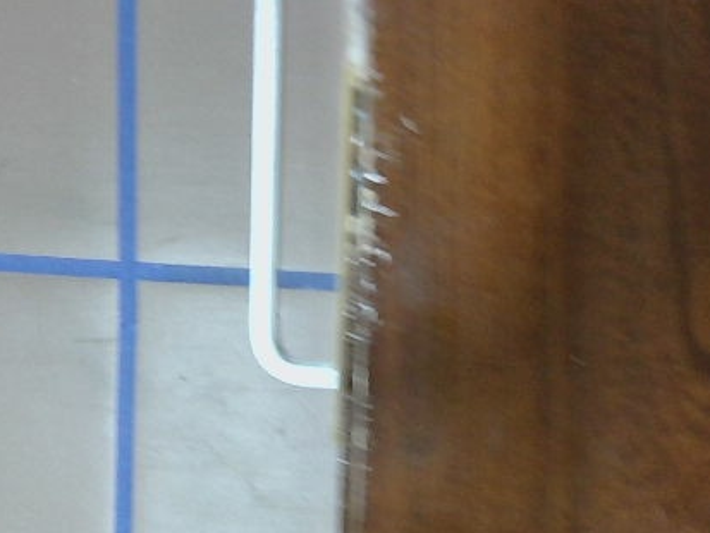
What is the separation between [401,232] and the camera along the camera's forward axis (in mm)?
221

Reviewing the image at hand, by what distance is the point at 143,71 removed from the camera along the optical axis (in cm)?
43.1

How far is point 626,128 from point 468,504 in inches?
4.52

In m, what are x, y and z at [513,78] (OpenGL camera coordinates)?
(0.043, 0.051, -0.218)

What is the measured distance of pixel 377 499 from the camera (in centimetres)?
22.8

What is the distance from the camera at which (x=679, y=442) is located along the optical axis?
227 mm

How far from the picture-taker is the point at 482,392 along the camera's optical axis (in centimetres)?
22.5

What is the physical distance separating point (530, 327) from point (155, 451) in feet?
0.948

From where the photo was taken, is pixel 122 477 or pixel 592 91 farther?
pixel 122 477

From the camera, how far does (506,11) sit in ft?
0.712

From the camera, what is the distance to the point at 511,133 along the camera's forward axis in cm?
21.9

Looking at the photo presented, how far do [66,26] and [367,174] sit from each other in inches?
11.08

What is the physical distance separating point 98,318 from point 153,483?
0.324ft

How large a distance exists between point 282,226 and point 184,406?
0.116 m

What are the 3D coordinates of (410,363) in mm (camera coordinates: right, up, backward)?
(16, -28, -224)

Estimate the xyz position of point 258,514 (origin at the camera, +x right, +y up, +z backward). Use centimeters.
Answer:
(-5.5, -14.2, -44.8)

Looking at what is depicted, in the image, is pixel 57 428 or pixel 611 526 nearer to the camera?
pixel 611 526

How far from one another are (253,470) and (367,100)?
0.285m

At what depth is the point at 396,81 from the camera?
218 mm

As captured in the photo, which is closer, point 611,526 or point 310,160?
point 611,526

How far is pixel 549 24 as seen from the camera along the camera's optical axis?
8.56 inches
